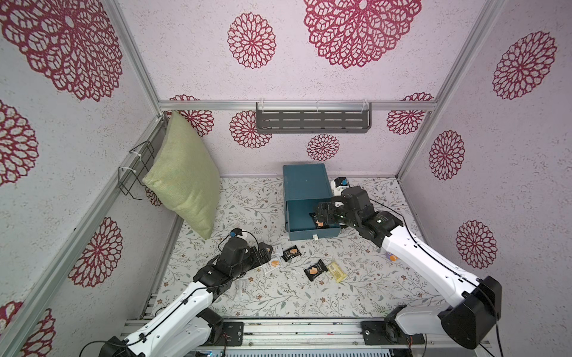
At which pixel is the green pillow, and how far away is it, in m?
(190, 191), 0.859 m
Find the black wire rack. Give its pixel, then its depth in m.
(131, 179), 0.770 m
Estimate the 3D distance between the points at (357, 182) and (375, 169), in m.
0.137
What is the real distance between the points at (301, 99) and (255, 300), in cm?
83.7
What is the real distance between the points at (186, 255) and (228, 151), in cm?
54.7
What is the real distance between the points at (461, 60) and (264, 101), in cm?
75.0
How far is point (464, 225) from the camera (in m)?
0.848
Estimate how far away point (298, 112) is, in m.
0.960
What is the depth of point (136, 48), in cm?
79.1
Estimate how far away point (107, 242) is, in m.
0.708
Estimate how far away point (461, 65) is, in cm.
81.7
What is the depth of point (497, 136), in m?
0.710
